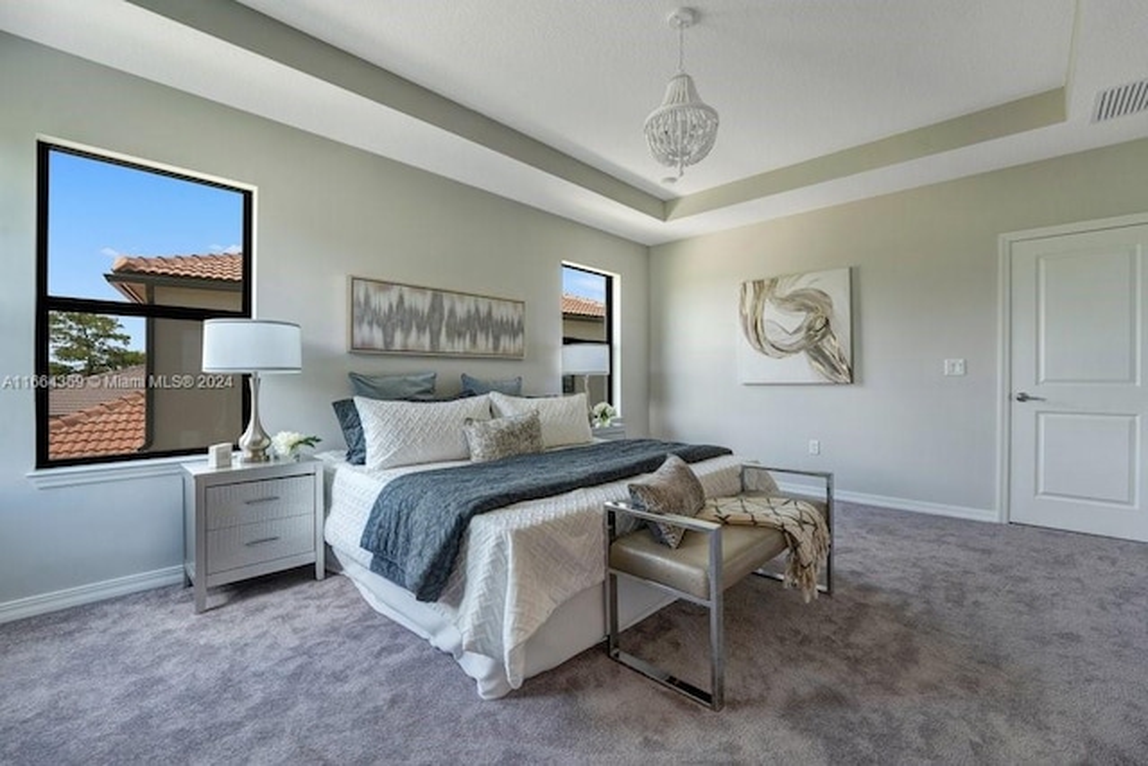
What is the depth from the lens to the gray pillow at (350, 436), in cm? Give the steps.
Opposite edges: (342, 398), (359, 465)
Real size parallel to the image plane: about 38.0 cm
Apparent size = sqrt((359 - 342)^2 + (465 - 398)^2) = 69 px
Focal length: about 510 px
Depth = focal length * real size / apparent size = 510 * 38.0 / 69 = 280.9 cm
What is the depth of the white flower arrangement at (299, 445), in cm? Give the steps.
Opposite edges: (271, 438), (319, 443)
Real size parallel to the image plane: about 25.4 cm
Apparent size = sqrt((319 - 271)^2 + (443 - 438)^2) = 48 px
Depth = focal length * real size / apparent size = 510 * 25.4 / 48 = 269.9 cm
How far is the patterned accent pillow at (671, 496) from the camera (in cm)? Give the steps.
Opposite edges: (631, 482), (677, 547)
Real size parallel to the image plane: about 31.3 cm
Apparent size = sqrt((677 - 631)^2 + (547 - 482)^2) = 80 px
Depth = focal length * real size / apparent size = 510 * 31.3 / 80 = 199.5 cm
